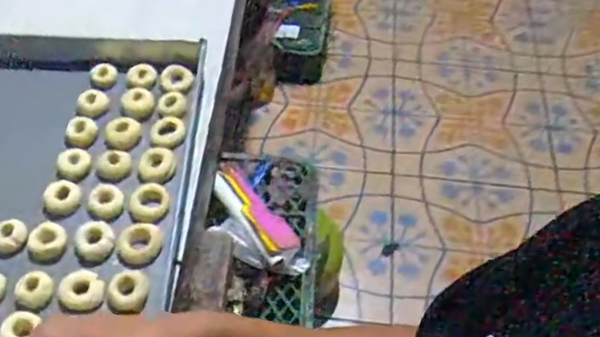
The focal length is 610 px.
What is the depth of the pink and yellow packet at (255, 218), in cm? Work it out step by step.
Edges: (216, 171), (303, 273)
True span: about 19.1 cm
Span in pixels = sqrt((303 - 216)^2 + (273 - 171)^2) = 134 px
Depth = focal length * true span / span in pixels = 610 * 19.1 / 134 = 86.9 cm
